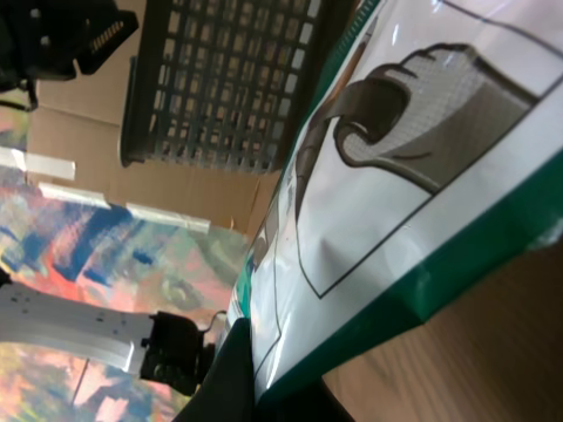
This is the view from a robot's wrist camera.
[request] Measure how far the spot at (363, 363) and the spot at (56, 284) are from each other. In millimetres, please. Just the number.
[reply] 1076
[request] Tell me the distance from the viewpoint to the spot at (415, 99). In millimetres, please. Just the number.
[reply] 66
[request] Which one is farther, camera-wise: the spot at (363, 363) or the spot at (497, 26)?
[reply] spot at (363, 363)
